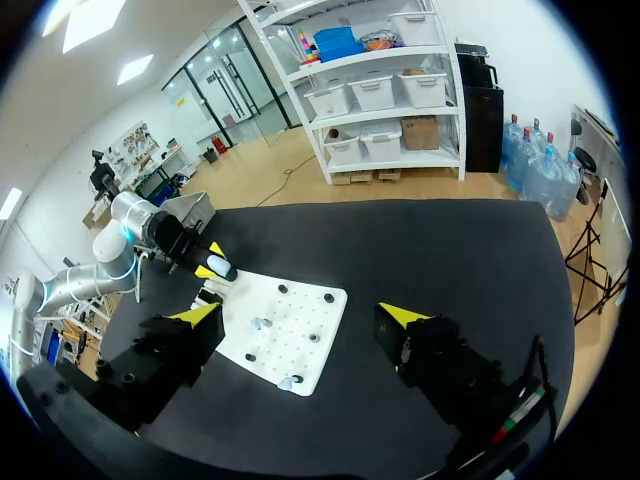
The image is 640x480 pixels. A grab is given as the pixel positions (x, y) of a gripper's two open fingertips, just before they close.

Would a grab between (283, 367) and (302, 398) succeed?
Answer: Yes

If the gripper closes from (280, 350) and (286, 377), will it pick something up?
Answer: No

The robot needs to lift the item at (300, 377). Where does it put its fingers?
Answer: [[284, 372], [301, 393]]

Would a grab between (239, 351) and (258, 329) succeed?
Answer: No

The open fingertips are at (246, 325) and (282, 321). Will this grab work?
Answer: Yes

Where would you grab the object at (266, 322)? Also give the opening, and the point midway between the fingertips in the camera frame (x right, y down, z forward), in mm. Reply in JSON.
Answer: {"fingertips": [[262, 314], [264, 334]], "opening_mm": 35, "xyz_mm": [-65, 137, 293]}

